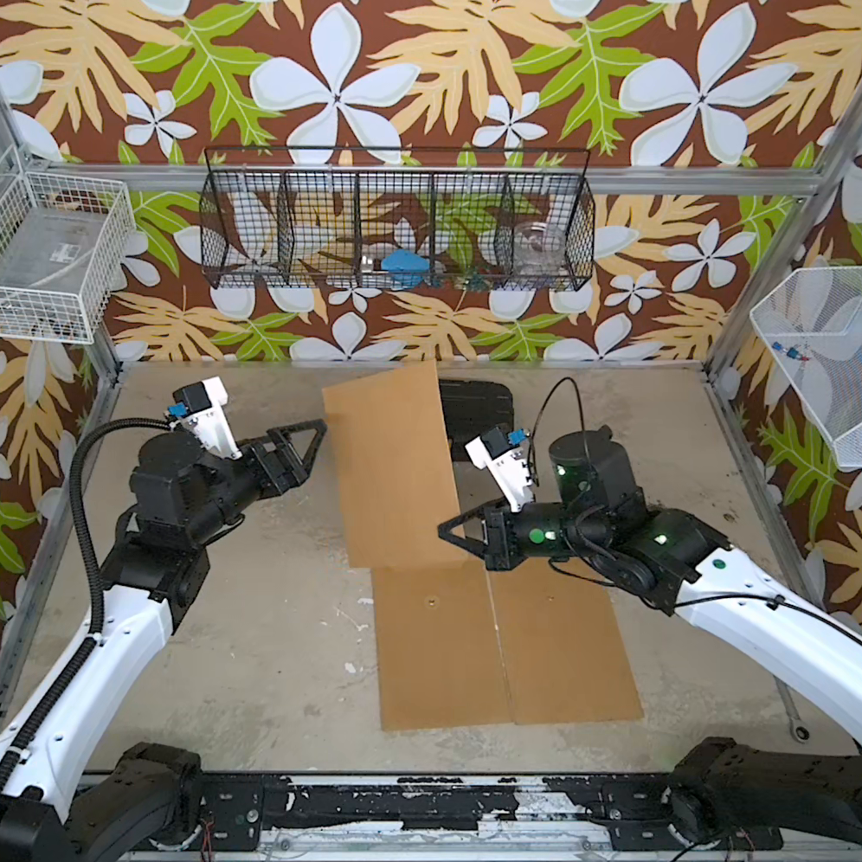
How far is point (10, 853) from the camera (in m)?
0.384
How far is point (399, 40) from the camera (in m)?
0.821
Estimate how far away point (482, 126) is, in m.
0.906
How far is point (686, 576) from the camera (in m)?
0.525
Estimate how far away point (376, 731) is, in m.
0.824
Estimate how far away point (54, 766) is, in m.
0.426
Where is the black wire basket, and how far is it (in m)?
(286, 217), 0.986 m
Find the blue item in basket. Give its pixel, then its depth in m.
(408, 268), 0.955 m
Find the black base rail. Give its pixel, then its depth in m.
(264, 813), 0.761 m
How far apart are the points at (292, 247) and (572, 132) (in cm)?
44.8
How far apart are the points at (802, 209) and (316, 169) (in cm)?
75.1
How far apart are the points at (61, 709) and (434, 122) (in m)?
0.835
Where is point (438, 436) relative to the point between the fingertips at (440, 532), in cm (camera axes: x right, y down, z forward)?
-0.3, -11.1, -0.8
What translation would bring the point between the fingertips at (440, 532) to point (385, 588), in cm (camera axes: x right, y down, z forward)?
-6.2, 11.8, 21.4
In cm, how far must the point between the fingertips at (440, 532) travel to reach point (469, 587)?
25.5
